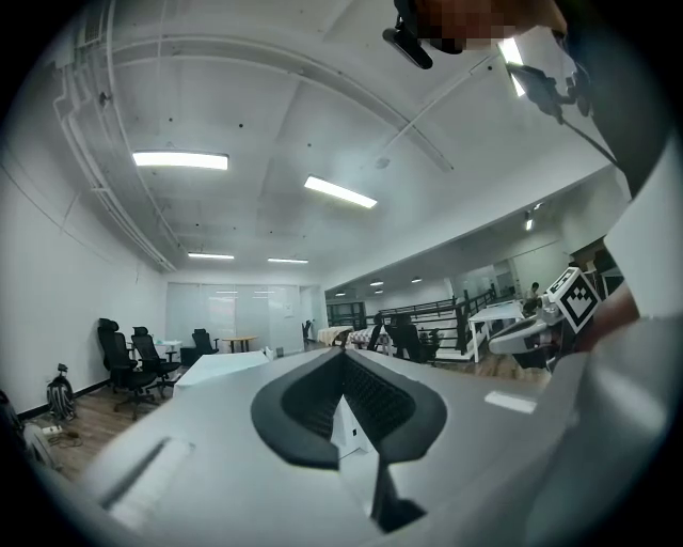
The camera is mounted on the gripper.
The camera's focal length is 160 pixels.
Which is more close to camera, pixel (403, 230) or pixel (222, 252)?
pixel (403, 230)
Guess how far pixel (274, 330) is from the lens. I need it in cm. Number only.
536
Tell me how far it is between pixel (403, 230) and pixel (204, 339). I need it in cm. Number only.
656
